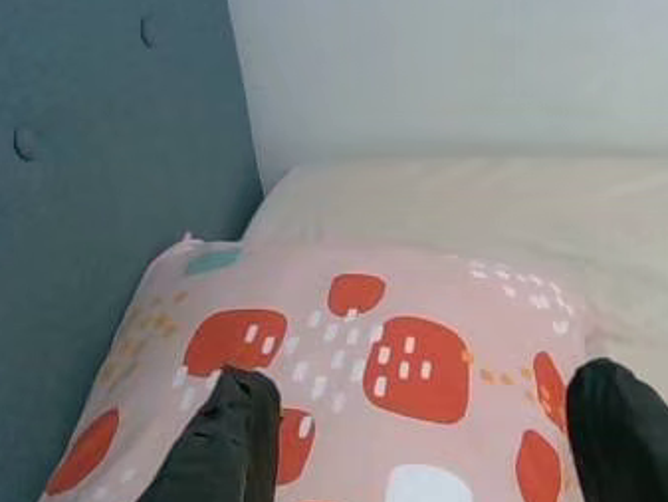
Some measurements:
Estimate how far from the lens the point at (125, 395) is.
Approx. 20.0 inches
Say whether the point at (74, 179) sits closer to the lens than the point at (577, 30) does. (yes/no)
Yes
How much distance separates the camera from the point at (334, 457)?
Approx. 16.7 inches
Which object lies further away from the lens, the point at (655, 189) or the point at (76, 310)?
The point at (655, 189)
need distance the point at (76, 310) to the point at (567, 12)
Approx. 23.3 inches
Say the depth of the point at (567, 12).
Approx. 34.3 inches
